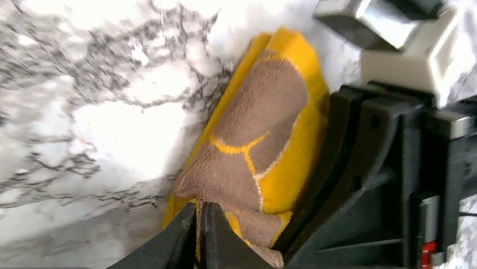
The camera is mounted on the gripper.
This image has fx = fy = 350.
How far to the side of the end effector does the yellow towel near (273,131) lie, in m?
0.040 to the right
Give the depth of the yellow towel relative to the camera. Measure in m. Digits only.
0.194
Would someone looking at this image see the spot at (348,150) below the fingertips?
no
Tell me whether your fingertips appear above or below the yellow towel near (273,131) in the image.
below
